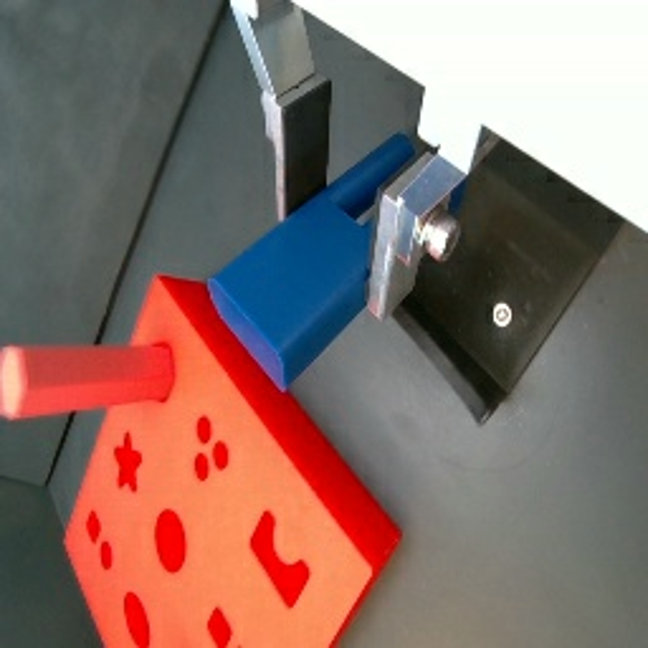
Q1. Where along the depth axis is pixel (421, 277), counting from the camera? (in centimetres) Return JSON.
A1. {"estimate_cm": 24.5}

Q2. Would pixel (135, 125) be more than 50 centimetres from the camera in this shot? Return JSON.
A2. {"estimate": false}

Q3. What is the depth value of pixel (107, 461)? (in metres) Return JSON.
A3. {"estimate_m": 0.342}

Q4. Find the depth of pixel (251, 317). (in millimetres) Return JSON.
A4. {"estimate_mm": 126}

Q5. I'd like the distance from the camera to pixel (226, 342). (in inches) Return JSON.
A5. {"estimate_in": 11.8}

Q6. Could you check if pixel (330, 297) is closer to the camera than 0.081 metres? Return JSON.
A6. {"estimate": false}

